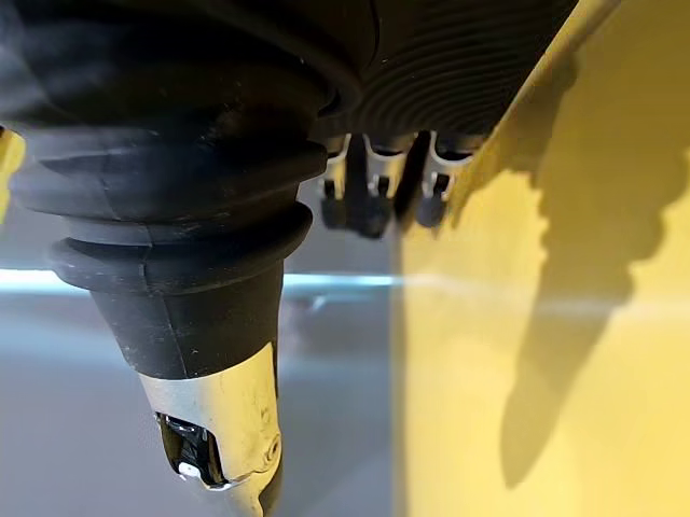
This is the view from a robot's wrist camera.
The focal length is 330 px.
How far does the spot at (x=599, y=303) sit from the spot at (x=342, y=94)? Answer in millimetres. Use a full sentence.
The segment joining the spot at (x=342, y=94) and the spot at (x=599, y=303) has a length of 94 millimetres.
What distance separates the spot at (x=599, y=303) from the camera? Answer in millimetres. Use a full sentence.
The spot at (x=599, y=303) is at a depth of 96 millimetres.
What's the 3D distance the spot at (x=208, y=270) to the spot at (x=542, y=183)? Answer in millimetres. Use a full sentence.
Between the spot at (x=208, y=270) and the spot at (x=542, y=183), the distance is 122 millimetres.
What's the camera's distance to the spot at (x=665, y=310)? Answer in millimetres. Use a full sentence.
From where the picture was taken, the spot at (x=665, y=310) is about 77 millimetres away.
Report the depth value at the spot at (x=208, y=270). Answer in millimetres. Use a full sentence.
The distance between the lens and the spot at (x=208, y=270) is 61 millimetres.
